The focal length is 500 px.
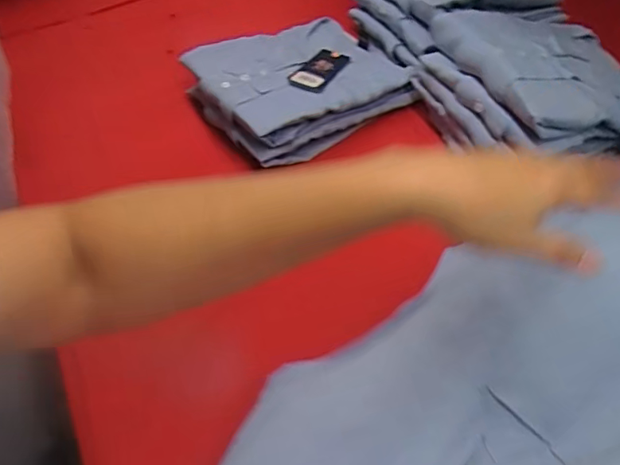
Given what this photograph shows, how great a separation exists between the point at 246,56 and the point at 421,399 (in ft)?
1.633

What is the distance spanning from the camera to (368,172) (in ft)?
0.904

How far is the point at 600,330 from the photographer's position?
42.6cm

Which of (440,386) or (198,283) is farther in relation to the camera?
(440,386)

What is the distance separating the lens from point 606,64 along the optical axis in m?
0.644

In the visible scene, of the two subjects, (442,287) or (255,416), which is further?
(442,287)

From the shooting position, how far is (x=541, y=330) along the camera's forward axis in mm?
430

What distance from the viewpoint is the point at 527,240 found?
0.924 feet

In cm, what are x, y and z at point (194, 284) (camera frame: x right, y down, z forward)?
(-6.8, 3.1, 30.6)

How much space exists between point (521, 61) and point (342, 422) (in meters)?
0.411

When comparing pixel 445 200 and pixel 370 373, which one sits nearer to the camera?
pixel 445 200

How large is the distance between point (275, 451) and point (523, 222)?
0.248 meters

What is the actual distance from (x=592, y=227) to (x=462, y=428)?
0.699 feet

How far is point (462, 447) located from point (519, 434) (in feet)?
0.174

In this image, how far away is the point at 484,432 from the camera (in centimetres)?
41.5

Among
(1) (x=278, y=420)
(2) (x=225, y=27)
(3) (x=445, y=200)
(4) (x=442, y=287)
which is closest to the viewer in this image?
(3) (x=445, y=200)

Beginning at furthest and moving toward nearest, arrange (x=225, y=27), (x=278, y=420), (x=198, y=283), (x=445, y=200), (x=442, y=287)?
1. (x=225, y=27)
2. (x=442, y=287)
3. (x=278, y=420)
4. (x=198, y=283)
5. (x=445, y=200)

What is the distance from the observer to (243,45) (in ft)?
2.370

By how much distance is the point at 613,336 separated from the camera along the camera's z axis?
424 millimetres

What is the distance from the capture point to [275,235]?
0.966ft

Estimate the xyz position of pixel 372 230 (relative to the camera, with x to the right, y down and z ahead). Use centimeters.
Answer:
(3.7, -0.1, 29.8)

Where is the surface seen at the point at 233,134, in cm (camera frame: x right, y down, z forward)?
(-9.8, -12.6, 65.4)

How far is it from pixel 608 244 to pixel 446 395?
7.89 inches
